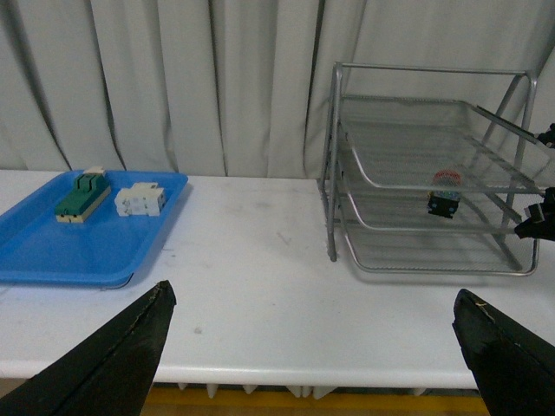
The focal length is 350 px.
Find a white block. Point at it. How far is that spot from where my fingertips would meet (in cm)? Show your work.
Where the fingertips would meet: at (307, 286), depth ~ 10.2 cm
White block: at (140, 199), depth ~ 60.8 cm
Forward = object depth - fingertip depth = 60.8 - 10.2 = 50.6 cm
Right of the fingertips ~ -24.9 cm
Down from the fingertips ~ -4.5 cm
Straight-line distance = sqrt(forward**2 + right**2 + down**2) = sqrt(50.6**2 + (-24.9)**2 + (-4.5)**2) = 56.6 cm
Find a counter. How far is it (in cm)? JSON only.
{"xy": [261, 261], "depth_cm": 52.5}
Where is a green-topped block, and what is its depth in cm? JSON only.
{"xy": [82, 195], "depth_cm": 61.9}
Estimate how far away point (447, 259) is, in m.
0.542
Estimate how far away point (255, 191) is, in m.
0.722
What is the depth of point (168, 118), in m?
0.698
